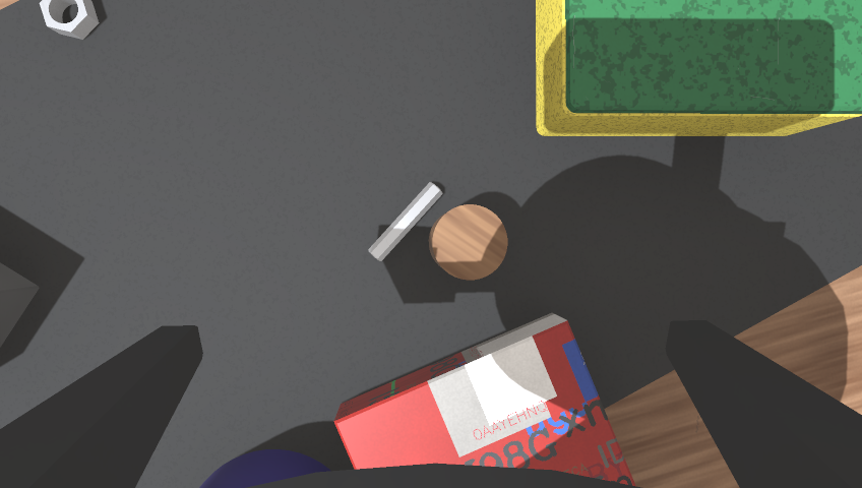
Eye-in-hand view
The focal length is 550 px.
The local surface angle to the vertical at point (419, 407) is 90°.
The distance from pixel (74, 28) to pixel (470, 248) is 14.1 centimetres.
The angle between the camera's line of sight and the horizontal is 87°.
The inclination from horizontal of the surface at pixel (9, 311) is 90°.
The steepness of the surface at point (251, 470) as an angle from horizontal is 89°.
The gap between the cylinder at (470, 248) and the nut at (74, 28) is 12.6 centimetres.
